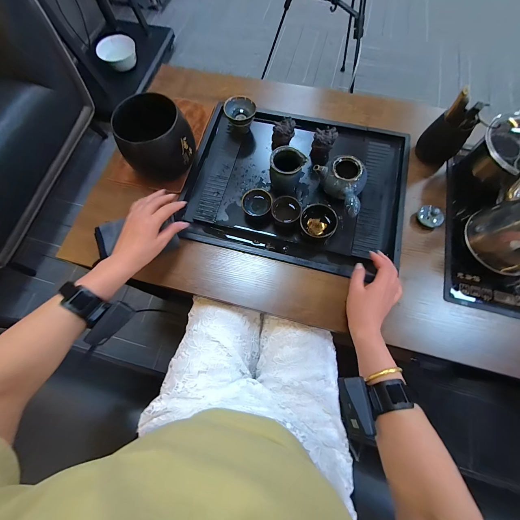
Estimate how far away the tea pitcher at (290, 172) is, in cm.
51.3
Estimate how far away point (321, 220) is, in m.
0.463
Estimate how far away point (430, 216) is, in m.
0.482
